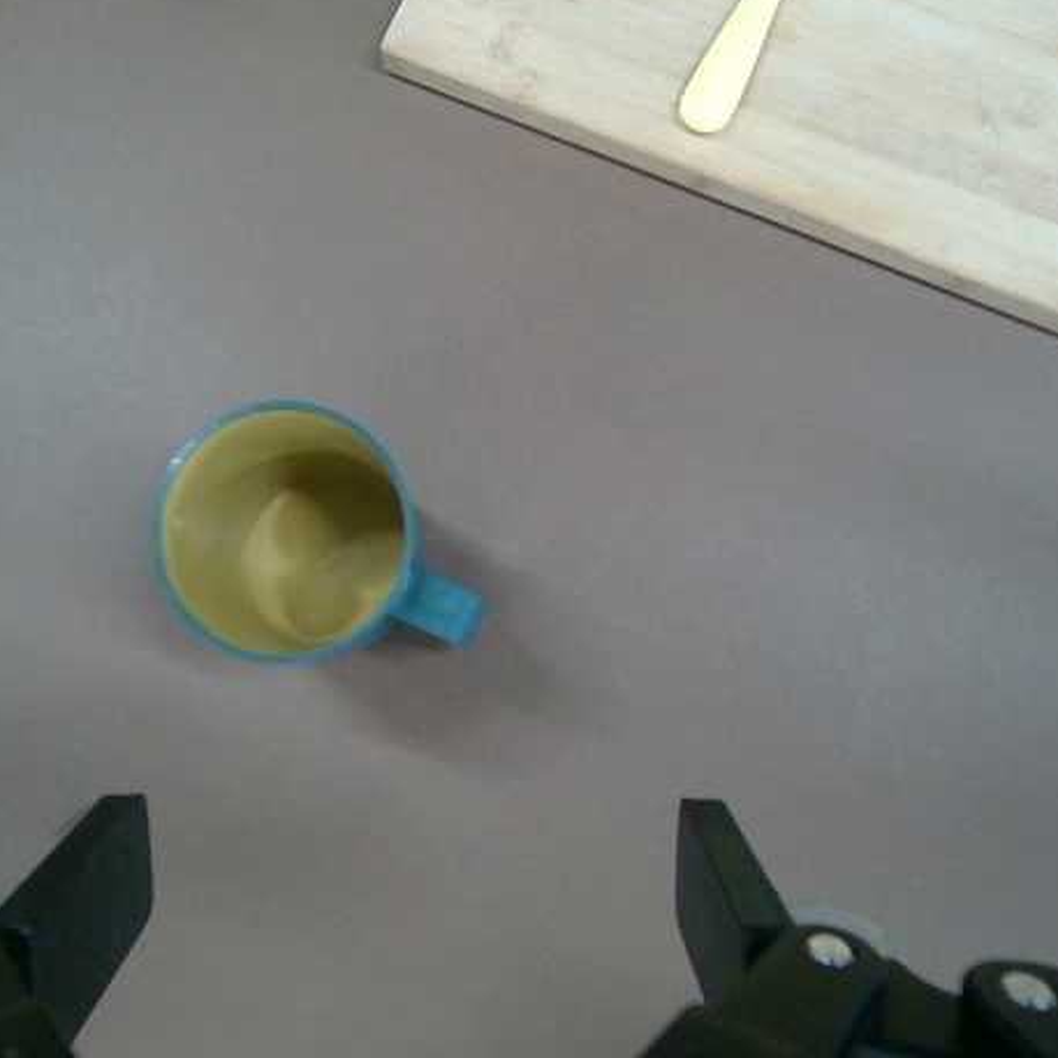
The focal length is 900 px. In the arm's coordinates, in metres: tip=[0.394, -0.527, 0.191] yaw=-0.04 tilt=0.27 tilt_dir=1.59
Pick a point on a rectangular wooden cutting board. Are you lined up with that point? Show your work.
Rectangular wooden cutting board: pixel (959, 109)
Going straight down, the gripper lands at: (455, 755)
Gap right in the picture ~ 0.222 m
Gap up in the picture ~ 0.266 m
Picture right, in the arm's axes = (cos(yaw), sin(yaw)) = (cos(-0.04), sin(-0.04)) = (0.999, -0.040)
Picture up, in the arm's axes = (-sin(yaw), cos(yaw)) = (0.040, 0.999)
Move = gap right * picture right + gap up * picture up = 0.222 * (0.999, -0.040) + 0.266 * (0.040, 0.999) = (0.232, 0.257) m
Goal = tip + move = (0.394, -0.527) + (0.232, 0.257) = (0.626, -0.270) m
Length of the move = sqrt(0.232**2 + 0.257**2) = 0.346 m
Lined up (within 0.02 m)? 0.346 >= 0.02, so no
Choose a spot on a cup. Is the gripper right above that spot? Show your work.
Cup: pixel (285, 515)
Going straight down, the gripper lands at: (455, 755)
Gap right in the picture ~ -0.068 m
Gap up in the picture ~ 0.097 m
Picture right, in the arm's axes = (cos(yaw), sin(yaw)) = (cos(-0.04), sin(-0.04)) = (0.999, -0.040)
Picture up, in the arm's axes = (-sin(yaw), cos(yaw)) = (0.040, 0.999)
Move = gap right * picture right + gap up * picture up = -0.068 * (0.999, -0.040) + 0.097 * (0.040, 0.999) = (-0.064, 0.100) m
Goal = tip + move = (0.394, -0.527) + (-0.064, 0.100) = (0.330, -0.427) m
Length of the move = sqrt((-0.064)**2 + 0.100**2) = 0.119 m
Lined up (within 0.02 m)? 0.119 >= 0.02, so no
